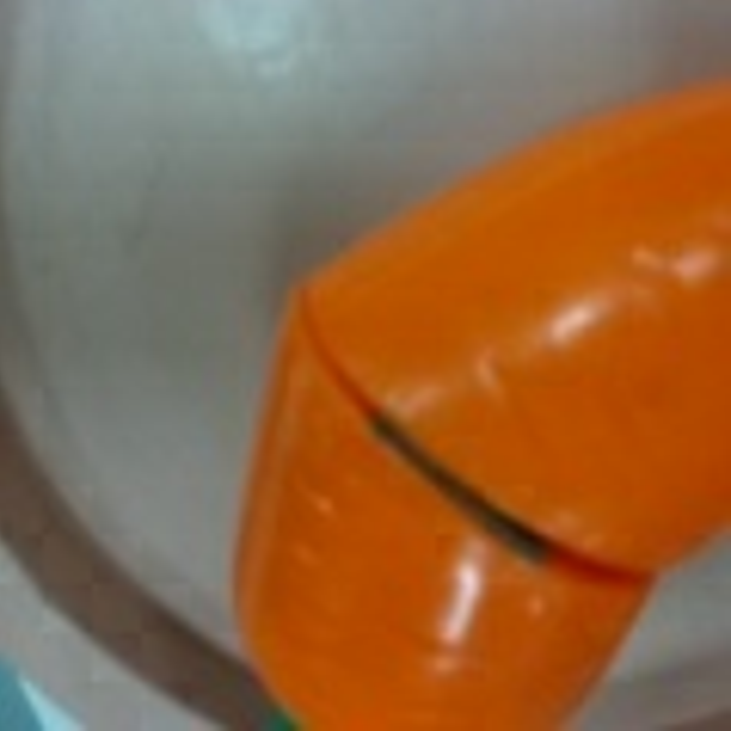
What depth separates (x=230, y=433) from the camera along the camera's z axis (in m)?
0.100

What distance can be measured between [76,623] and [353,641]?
0.046 meters

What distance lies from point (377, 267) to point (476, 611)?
24 mm

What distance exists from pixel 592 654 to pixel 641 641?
0.037 m

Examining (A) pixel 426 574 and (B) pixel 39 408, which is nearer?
(A) pixel 426 574

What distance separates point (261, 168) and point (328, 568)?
1.68 inches

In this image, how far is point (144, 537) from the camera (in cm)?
10.6

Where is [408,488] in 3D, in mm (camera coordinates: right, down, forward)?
(3, 8, 60)

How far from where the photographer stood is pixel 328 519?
0.063 m

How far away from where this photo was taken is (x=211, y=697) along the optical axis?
10.3cm

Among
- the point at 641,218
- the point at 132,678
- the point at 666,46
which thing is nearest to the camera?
the point at 641,218

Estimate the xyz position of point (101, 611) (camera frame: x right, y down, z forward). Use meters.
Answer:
(-0.029, 0.027, 0.102)

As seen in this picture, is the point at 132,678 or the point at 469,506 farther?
the point at 132,678

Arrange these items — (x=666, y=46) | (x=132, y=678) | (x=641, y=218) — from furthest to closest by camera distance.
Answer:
(x=132, y=678) > (x=666, y=46) > (x=641, y=218)

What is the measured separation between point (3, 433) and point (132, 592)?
0.074ft

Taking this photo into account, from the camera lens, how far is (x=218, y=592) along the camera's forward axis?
107 millimetres

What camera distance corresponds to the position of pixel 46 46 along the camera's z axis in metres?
0.089

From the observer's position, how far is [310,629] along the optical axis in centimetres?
6.7

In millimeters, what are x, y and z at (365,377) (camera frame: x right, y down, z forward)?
(0, 1, 59)

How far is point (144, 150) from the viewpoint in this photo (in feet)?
0.299

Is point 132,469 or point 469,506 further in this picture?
point 132,469

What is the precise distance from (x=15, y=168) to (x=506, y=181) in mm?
55

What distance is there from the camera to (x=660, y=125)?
6.0cm
